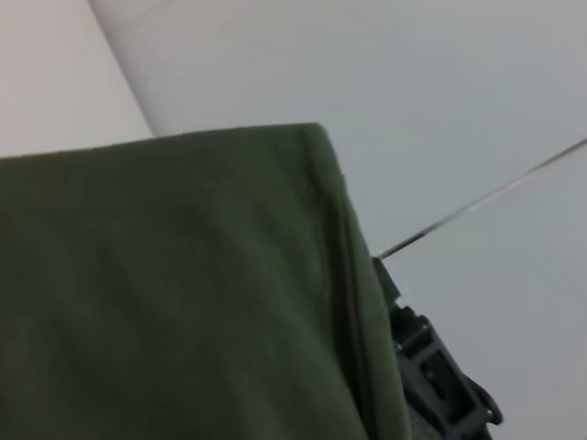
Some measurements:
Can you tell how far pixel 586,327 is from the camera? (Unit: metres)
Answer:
0.60
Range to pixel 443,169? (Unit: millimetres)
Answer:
659
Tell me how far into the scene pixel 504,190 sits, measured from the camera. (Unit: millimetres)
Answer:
643
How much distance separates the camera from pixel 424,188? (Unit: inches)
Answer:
26
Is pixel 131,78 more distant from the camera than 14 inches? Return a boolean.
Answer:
True
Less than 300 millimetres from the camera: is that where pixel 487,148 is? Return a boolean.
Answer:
False
